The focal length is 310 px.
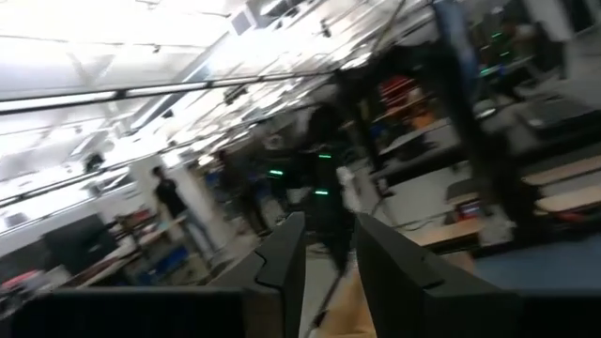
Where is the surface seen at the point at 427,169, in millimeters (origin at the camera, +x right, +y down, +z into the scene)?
(404, -8, 985)

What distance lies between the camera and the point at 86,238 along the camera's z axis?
273.4 centimetres

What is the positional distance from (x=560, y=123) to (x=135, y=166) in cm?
521.9

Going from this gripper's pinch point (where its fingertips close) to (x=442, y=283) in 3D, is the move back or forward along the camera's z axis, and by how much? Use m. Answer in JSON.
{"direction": "back", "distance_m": 0.050}

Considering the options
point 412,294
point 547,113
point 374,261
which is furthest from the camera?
point 547,113

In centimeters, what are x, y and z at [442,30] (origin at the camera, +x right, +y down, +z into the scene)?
(37.1, -37.6, 80.3)

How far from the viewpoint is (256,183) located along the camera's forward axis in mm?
4763

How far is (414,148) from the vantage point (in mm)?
1101

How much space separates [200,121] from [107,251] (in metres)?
2.761

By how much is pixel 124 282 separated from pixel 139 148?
2.455 meters

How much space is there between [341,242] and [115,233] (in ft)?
10.964

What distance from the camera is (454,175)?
3589mm

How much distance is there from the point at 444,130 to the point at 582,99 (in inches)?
15.42

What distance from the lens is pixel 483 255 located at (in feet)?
1.989

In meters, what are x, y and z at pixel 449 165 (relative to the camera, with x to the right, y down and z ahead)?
(0.459, -0.019, 0.951)

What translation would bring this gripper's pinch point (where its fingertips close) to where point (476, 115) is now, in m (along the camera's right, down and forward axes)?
(0.302, -0.120, 0.434)

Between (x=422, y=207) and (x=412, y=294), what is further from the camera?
(x=422, y=207)

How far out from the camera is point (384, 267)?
0.078m

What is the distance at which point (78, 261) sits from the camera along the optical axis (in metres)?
2.543

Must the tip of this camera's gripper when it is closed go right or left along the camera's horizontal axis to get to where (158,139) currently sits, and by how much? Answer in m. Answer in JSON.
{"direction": "left", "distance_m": 2.365}

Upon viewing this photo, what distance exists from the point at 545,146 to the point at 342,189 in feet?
2.264

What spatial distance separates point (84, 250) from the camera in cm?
266.1

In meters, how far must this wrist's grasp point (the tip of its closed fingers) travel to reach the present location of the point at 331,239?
0.361

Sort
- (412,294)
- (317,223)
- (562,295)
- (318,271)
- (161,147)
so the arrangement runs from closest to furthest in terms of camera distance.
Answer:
(562,295), (412,294), (317,223), (318,271), (161,147)

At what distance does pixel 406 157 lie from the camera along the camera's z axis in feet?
3.490

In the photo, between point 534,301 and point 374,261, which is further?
point 374,261

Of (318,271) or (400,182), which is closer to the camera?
(400,182)
